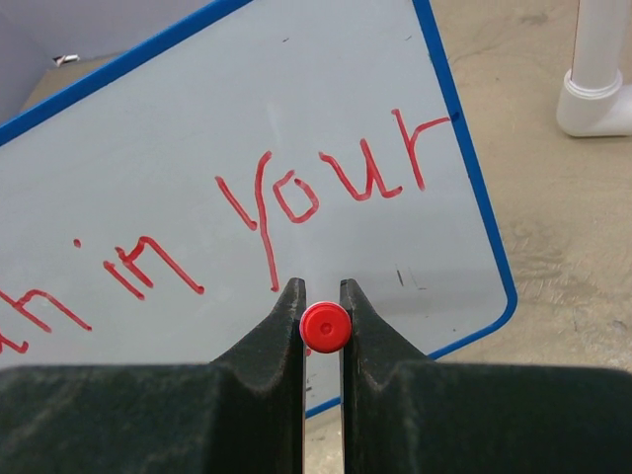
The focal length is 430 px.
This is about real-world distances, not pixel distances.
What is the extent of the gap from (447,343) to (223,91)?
0.581 feet

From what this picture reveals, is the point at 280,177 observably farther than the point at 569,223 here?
No

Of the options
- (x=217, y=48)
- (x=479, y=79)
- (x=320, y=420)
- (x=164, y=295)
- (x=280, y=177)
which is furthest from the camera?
(x=479, y=79)

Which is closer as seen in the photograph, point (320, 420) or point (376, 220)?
point (376, 220)

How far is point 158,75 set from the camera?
0.159 meters

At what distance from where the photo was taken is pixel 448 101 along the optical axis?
6.87 inches

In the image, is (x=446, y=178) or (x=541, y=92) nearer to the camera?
(x=446, y=178)

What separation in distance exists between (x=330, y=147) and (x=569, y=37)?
0.305 metres

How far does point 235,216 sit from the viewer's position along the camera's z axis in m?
0.188

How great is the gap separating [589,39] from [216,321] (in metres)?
0.259

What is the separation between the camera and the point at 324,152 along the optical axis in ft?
0.588

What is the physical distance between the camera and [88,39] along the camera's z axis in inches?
26.35

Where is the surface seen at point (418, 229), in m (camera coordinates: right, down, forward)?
(0.049, -0.003, 0.202)

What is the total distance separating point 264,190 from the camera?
184 millimetres

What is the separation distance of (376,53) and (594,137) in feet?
0.741

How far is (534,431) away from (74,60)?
0.836 m

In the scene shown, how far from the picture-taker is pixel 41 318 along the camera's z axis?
20.0cm

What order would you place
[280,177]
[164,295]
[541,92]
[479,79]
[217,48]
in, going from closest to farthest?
[217,48]
[280,177]
[164,295]
[541,92]
[479,79]

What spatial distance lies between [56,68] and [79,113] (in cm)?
65.7

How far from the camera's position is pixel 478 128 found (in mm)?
342

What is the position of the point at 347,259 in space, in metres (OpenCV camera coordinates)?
(0.015, 0.011, 0.205)

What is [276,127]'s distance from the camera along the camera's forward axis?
0.172 m

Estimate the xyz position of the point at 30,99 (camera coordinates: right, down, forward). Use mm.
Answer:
(-434, -209, 661)
